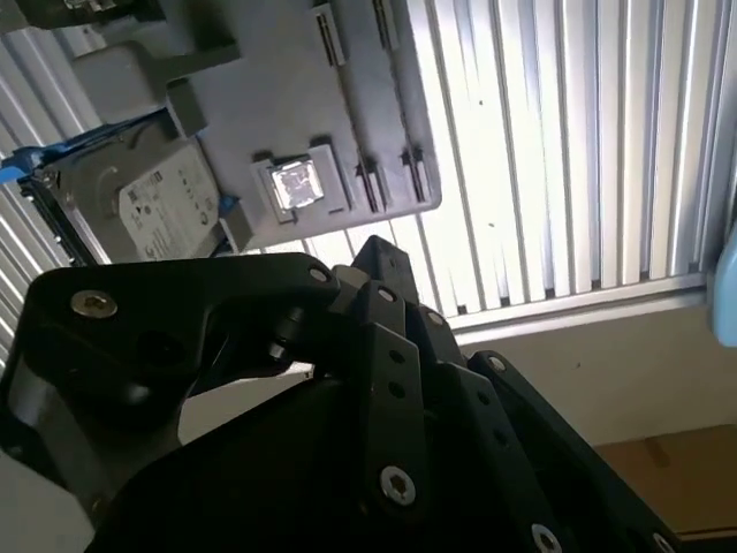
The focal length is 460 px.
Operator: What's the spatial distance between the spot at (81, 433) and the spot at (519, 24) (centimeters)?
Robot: Roughly 33.5 centimeters.
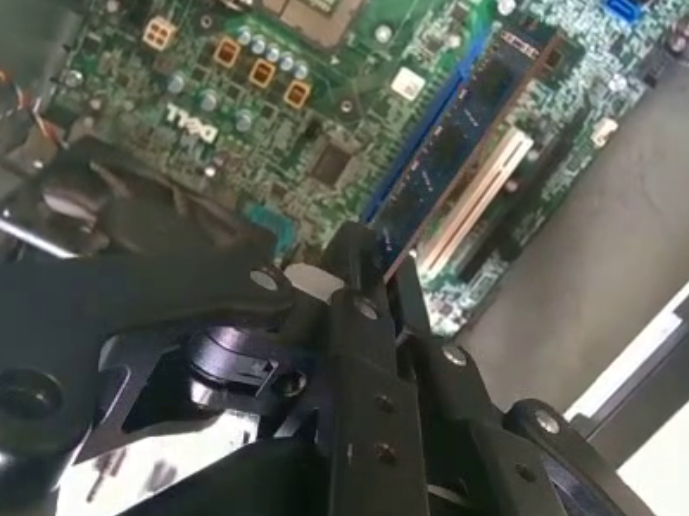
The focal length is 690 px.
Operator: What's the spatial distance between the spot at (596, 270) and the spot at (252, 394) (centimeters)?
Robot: Roughly 23.0 centimeters.
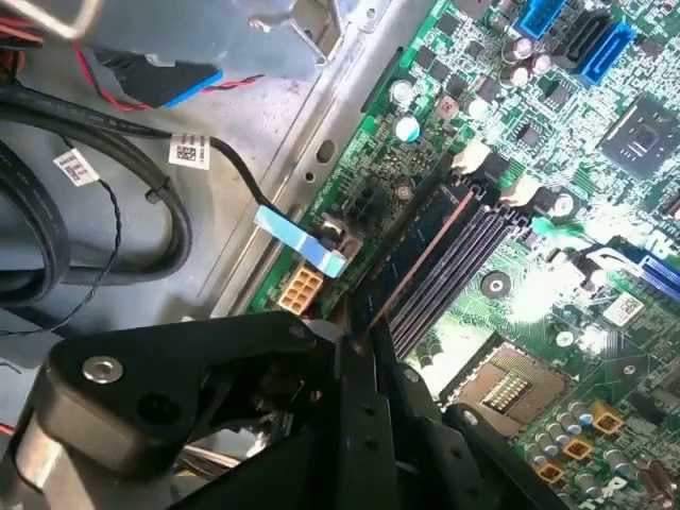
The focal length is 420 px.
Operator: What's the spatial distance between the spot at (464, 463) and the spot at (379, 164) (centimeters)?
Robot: Roughly 10.7 centimeters.
